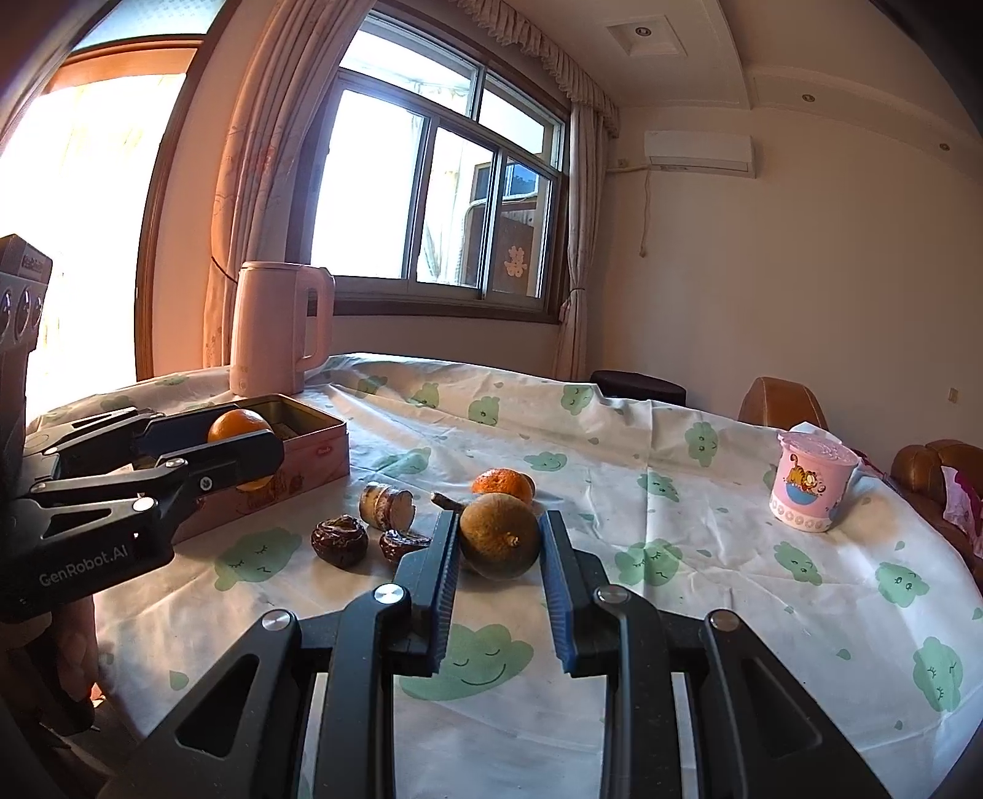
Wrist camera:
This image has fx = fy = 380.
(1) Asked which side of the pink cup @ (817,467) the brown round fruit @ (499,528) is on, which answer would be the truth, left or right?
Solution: left
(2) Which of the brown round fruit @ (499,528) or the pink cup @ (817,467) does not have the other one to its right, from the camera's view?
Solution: the pink cup
